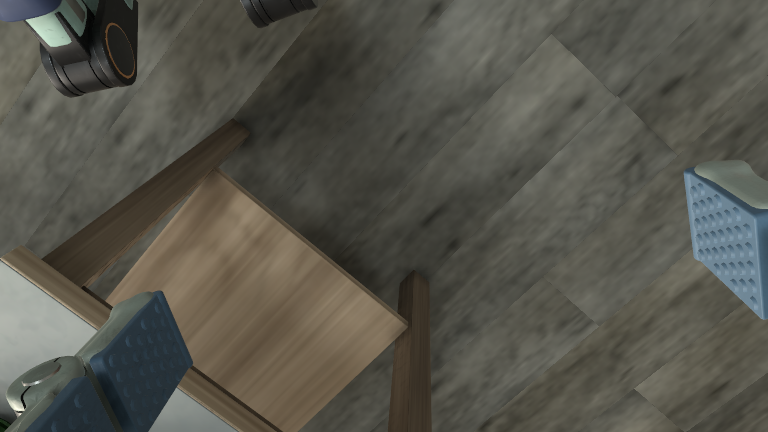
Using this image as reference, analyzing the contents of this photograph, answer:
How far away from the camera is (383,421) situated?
163.9 centimetres

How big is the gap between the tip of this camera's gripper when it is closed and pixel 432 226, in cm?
127.7

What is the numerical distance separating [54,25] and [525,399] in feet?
4.267

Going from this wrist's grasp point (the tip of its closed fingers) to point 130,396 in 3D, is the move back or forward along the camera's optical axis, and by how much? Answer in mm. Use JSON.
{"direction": "back", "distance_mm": 18}

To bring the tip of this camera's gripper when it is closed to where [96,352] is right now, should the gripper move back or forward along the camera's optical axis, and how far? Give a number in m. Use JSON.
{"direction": "back", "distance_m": 0.022}

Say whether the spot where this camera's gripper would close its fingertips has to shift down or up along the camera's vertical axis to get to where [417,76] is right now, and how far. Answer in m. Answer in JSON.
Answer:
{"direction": "up", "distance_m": 0.306}

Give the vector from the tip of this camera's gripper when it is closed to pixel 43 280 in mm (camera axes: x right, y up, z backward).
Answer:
(-352, -50, -473)

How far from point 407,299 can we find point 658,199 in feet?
1.931

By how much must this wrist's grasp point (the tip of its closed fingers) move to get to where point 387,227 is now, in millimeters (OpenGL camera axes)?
(-1, -11, -1281)

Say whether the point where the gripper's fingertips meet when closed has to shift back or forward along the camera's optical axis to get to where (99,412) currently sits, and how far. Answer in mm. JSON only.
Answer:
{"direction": "back", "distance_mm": 30}

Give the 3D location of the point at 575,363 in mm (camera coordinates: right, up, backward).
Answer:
(464, -357, -1545)

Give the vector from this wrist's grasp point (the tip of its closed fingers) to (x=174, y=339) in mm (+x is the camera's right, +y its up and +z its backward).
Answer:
(-67, -19, -6)

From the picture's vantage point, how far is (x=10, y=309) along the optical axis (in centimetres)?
64.5

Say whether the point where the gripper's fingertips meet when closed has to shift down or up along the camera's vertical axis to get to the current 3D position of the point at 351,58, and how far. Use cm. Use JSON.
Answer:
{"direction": "up", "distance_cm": 34.2}

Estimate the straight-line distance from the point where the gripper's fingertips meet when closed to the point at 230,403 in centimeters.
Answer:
59.3

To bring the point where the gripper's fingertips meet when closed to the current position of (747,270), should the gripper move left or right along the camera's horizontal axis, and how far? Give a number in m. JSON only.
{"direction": "right", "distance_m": 0.066}

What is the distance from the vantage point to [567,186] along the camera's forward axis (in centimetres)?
139.1

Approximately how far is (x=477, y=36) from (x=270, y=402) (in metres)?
0.868

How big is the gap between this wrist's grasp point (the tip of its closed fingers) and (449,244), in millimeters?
1295

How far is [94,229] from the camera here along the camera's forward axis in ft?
2.586
